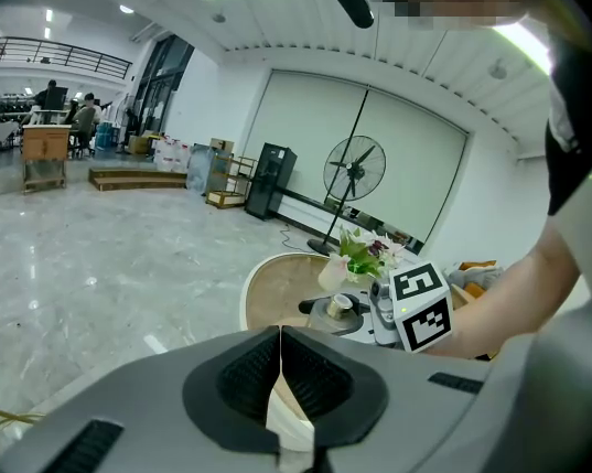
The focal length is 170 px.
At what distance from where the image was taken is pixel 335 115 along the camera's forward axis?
237.6 centimetres

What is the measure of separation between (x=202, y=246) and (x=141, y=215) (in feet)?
2.528

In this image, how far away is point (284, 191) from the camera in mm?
2672

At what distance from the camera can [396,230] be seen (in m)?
2.538

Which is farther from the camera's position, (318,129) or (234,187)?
(234,187)

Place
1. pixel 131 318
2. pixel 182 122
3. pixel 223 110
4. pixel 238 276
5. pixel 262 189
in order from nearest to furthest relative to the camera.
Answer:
pixel 131 318, pixel 238 276, pixel 262 189, pixel 223 110, pixel 182 122

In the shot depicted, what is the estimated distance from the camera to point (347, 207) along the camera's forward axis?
2.691 metres

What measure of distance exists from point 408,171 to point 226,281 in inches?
112.46

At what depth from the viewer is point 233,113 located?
259.9 centimetres

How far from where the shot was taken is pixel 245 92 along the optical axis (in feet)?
8.040

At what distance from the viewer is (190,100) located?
2754 millimetres

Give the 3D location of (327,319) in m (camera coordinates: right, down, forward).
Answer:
(0.045, 0.111, 0.210)

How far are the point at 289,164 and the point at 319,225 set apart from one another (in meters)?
1.039

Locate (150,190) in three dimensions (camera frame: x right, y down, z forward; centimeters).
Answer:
(-208.5, -70.3, 186.7)

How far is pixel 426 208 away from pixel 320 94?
2.524 m

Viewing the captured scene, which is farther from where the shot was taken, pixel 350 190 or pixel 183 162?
pixel 183 162

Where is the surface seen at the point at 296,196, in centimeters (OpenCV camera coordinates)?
(0.5, -65.9, 273.2)

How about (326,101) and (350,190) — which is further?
(326,101)

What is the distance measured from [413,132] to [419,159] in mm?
426

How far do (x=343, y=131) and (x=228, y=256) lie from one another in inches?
99.72

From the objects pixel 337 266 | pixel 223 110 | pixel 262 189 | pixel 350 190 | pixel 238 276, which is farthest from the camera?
pixel 223 110

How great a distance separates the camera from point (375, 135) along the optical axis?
90.37 inches

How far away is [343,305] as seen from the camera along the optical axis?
0.211m
